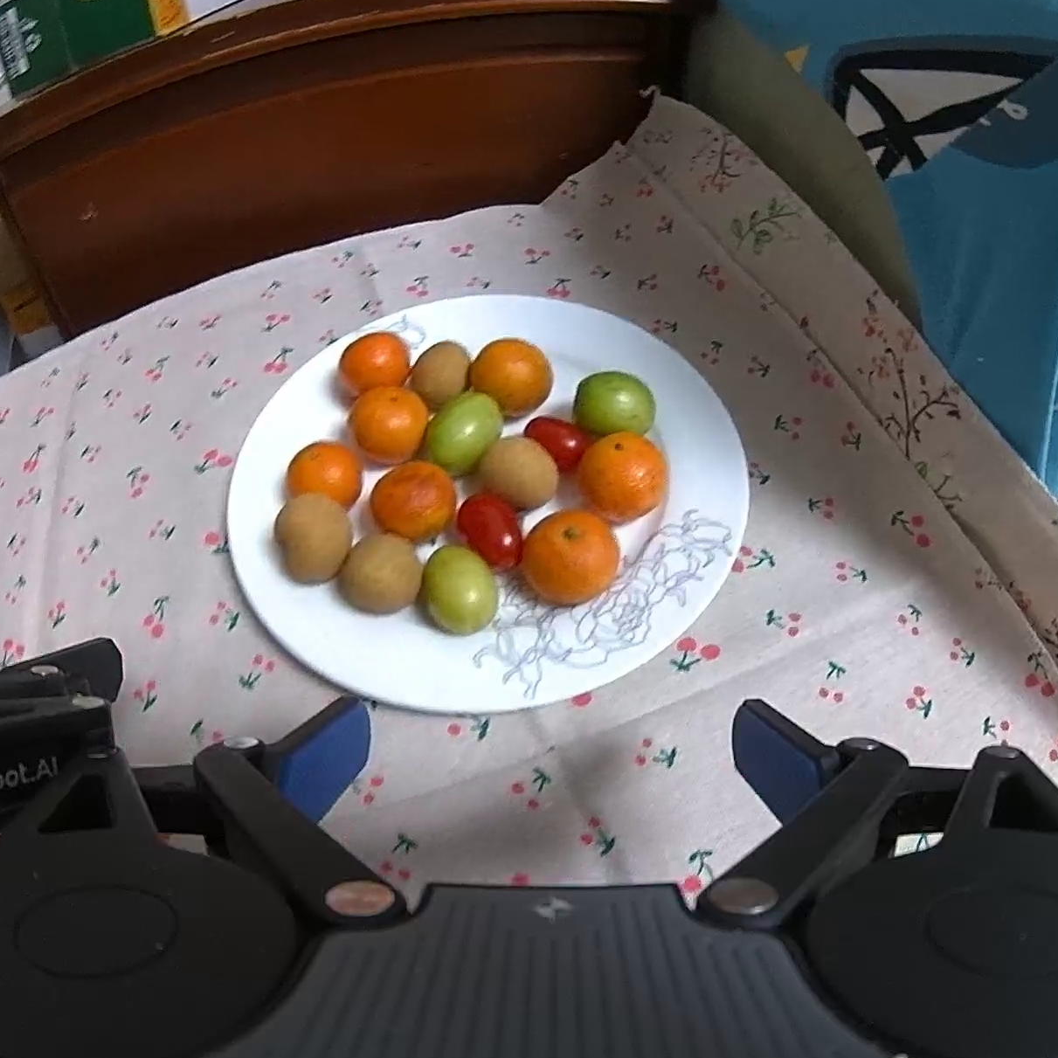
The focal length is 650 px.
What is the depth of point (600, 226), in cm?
35.3
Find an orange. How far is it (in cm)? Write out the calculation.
Pixel: (570, 556)
Endpoints: (529, 585), (611, 530)
Size in pixels = √((611 − 529)² + (585 − 530)²) = 99 px
Physical size ≈ 3.2 cm
Distance = focal length × physical size / size in pixels = 650 × 3.2 / 99 = 21.0 cm
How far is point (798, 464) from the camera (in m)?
0.26
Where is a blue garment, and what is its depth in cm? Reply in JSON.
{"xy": [1007, 141], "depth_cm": 12.9}
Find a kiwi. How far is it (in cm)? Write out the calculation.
Pixel: (382, 576)
Endpoints: (366, 612), (398, 536)
Size in pixels = √((398 − 366)² + (612 − 536)²) = 82 px
Physical size ≈ 2.7 cm
Distance = focal length × physical size / size in pixels = 650 × 2.7 / 82 = 21.4 cm
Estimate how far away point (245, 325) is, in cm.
31.6
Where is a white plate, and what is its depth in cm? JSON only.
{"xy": [542, 654], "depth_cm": 20.7}
